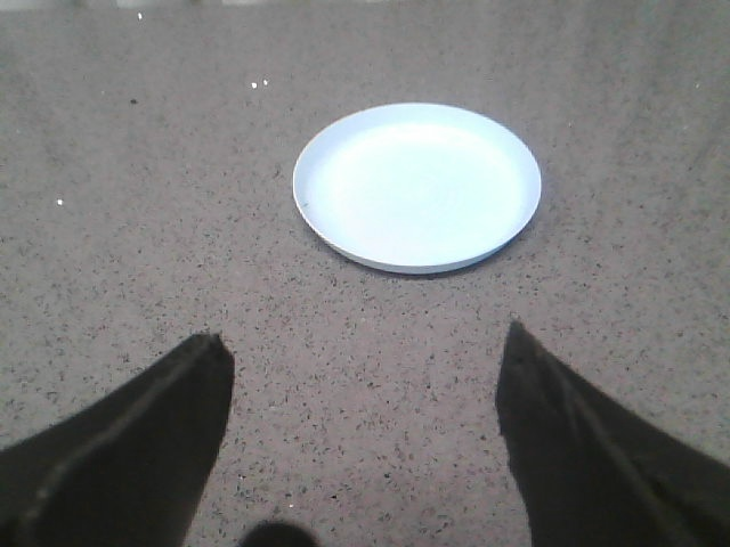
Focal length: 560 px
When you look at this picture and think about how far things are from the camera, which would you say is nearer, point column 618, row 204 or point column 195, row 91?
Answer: point column 618, row 204
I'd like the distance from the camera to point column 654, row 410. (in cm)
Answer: 30.7 cm
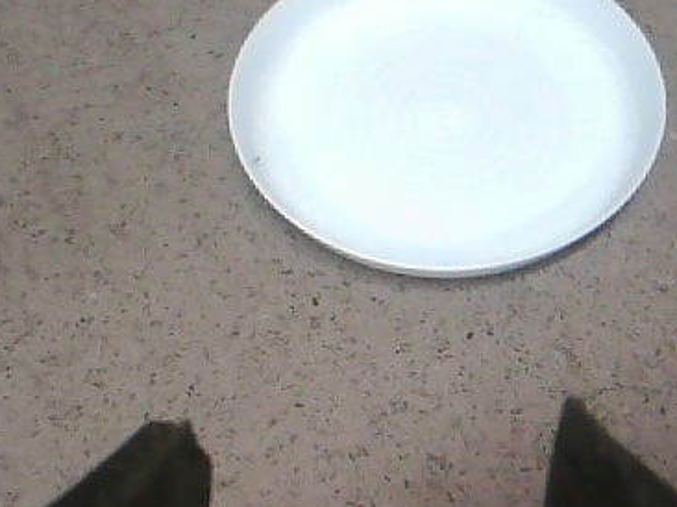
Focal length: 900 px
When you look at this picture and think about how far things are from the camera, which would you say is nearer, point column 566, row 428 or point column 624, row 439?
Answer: point column 566, row 428
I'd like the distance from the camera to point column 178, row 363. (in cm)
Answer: 34.3 cm
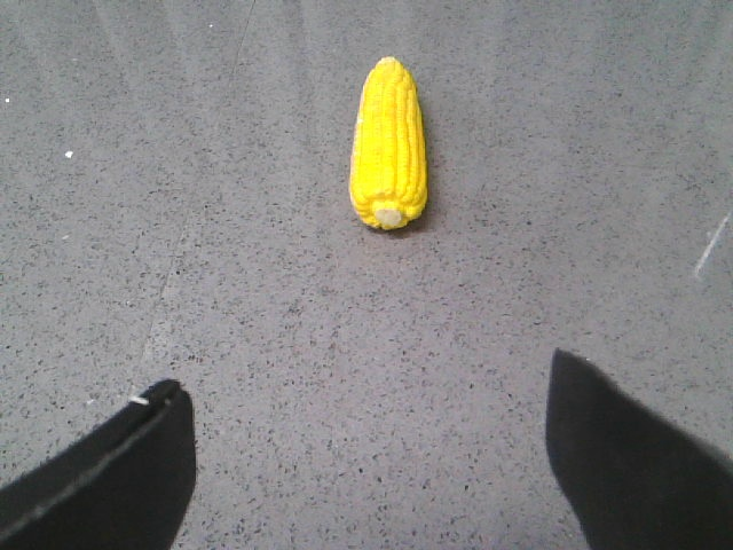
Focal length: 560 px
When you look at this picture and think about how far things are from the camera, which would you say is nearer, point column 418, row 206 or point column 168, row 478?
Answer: point column 168, row 478
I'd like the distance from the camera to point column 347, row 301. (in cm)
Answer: 34.3 cm
